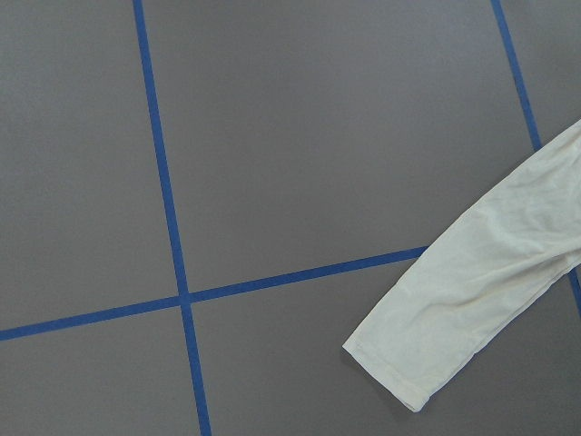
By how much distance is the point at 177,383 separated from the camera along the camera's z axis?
1.353ft

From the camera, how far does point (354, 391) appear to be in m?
0.42

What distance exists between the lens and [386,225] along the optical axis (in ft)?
1.45

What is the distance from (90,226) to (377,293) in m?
0.30

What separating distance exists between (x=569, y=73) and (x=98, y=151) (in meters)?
0.52

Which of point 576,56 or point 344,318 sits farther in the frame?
point 576,56

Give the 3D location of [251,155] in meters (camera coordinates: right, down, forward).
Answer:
(-0.041, -0.068, 0.446)

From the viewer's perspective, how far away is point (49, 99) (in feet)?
1.47

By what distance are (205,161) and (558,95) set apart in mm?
396

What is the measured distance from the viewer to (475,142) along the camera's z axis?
1.498 ft

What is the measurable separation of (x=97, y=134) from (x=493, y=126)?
1.391 ft

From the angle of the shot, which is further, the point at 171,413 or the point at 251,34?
the point at 251,34

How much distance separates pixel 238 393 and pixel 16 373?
0.22 meters

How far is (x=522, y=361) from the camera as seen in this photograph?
1.399 ft

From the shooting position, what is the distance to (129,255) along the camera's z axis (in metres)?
0.43

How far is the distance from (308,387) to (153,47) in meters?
0.39

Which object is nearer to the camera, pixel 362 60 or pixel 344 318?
pixel 344 318

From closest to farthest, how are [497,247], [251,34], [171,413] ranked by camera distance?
[171,413] < [497,247] < [251,34]

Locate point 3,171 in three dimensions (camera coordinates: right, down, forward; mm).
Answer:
(-297, -51, 434)

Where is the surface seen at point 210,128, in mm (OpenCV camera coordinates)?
(-86, -98, 448)

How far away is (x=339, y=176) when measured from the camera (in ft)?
1.46

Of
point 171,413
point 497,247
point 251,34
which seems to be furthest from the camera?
point 251,34

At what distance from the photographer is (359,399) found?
16.39 inches
